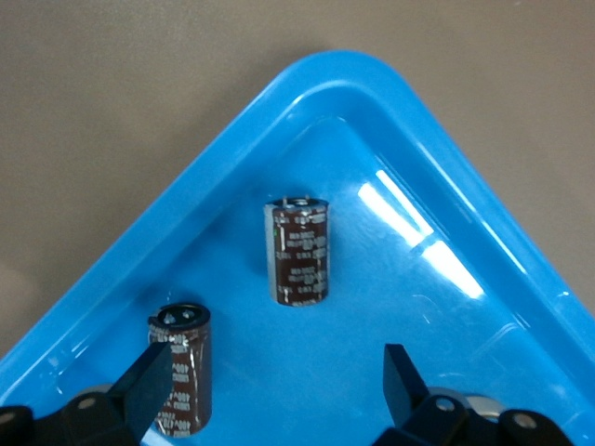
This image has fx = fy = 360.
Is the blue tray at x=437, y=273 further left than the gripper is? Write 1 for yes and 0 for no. 0
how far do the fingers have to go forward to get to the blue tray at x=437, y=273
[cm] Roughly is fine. approximately 3 cm
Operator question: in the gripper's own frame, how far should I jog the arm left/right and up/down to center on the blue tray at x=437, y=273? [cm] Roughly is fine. right: 8 cm, then up: 3 cm
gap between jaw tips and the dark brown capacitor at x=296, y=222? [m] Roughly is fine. approximately 0.07 m
